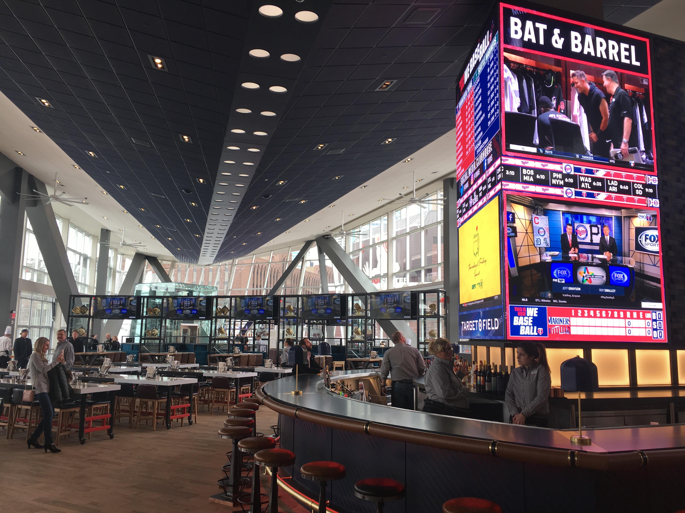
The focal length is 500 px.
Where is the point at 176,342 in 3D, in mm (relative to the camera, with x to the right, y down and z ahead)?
(-5674, 2958, 17062)

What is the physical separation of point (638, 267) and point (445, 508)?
9.86 feet

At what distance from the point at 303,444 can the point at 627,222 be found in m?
3.26

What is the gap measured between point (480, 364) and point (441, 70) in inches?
154

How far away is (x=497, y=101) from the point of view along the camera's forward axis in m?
4.09

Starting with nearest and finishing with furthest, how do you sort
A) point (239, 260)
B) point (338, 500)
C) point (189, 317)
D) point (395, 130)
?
point (338, 500) → point (395, 130) → point (189, 317) → point (239, 260)

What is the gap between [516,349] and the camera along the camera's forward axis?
12.8 ft

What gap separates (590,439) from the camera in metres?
2.31

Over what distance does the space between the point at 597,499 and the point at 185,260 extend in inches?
970

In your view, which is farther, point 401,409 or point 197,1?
point 197,1

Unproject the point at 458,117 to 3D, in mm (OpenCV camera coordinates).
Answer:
(1274, -1529, 5484)

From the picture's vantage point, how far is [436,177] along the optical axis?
53.3 ft

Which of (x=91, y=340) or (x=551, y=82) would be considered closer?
(x=551, y=82)

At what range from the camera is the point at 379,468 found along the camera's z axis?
3.10m

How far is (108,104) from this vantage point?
7309 millimetres

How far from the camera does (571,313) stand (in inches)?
156

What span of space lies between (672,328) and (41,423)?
285 inches

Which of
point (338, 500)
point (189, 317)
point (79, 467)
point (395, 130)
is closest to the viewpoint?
point (338, 500)

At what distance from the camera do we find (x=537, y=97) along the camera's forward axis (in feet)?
13.4

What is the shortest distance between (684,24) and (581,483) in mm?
7603

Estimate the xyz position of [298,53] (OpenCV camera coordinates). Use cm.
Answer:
(-45, -210, 516)

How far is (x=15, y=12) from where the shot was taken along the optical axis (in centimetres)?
531
